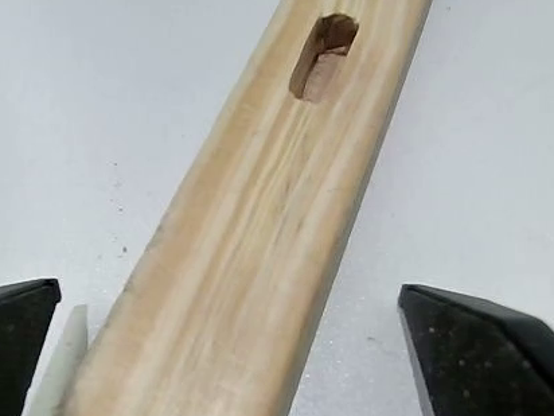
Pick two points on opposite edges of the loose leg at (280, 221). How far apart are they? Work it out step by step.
Actual size ≈ 4.3 cm
Endpoints: (185, 179), (342, 249)
Size in pixels = √((342 − 185)² + (249 − 179)²) = 172 px
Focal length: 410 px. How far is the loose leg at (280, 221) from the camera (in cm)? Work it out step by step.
Depth = focal length × actual size / size in pixels = 410 × 4.3 / 172 = 10.2 cm
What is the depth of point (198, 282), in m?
0.092
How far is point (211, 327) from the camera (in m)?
0.087
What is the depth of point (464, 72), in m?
0.126
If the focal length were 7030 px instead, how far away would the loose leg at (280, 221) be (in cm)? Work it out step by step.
Depth = focal length × actual size / size in pixels = 7030 × 4.3 / 172 = 175.8 cm
